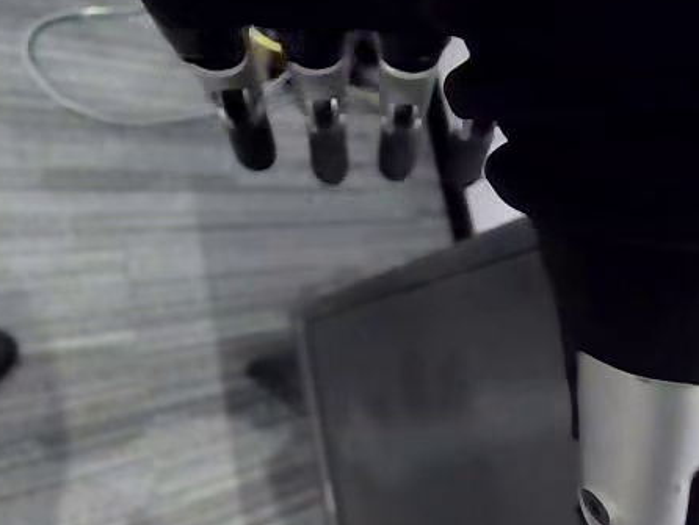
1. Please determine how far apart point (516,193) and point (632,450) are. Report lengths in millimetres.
46 mm
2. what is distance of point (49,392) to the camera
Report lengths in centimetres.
51.8 cm
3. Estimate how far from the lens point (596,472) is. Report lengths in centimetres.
8.2 cm
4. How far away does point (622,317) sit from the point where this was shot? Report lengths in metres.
0.068 m
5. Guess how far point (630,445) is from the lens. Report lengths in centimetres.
7.5 cm
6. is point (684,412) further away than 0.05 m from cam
Yes
